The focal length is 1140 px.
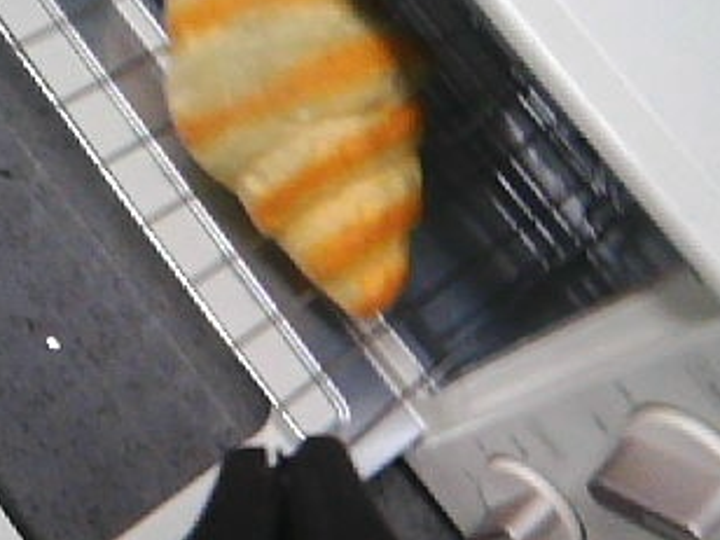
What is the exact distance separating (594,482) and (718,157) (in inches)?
3.61

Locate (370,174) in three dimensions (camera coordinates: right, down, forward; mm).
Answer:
(3, -27, 324)

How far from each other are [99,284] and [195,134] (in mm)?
93

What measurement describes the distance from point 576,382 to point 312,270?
0.081 metres

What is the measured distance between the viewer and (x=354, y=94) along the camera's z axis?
0.318 m

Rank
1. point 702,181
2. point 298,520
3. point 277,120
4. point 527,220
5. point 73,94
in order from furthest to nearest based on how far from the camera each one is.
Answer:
point 527,220 > point 73,94 > point 277,120 > point 702,181 > point 298,520

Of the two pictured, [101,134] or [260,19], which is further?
[101,134]

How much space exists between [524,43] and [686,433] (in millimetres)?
106

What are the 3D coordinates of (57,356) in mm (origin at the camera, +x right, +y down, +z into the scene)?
(-101, 29, 377)

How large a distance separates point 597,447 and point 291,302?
0.371 ft

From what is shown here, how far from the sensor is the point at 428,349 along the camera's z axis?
0.395 m

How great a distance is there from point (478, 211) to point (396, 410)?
0.089 meters

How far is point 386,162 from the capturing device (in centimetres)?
32.6

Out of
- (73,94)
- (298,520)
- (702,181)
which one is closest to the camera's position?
(298,520)

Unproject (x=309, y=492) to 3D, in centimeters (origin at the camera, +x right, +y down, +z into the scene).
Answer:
(-0.4, 1.9, 10.0)

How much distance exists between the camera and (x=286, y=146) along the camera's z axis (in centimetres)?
31.7

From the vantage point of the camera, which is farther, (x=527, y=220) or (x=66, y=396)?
(x=527, y=220)

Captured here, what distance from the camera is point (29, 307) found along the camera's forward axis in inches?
14.93

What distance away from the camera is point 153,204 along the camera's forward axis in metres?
0.368

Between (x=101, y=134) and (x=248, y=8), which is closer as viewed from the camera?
(x=248, y=8)

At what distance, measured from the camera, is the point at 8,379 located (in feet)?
1.208

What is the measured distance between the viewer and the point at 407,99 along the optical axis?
329 millimetres

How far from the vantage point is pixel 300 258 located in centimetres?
33.2
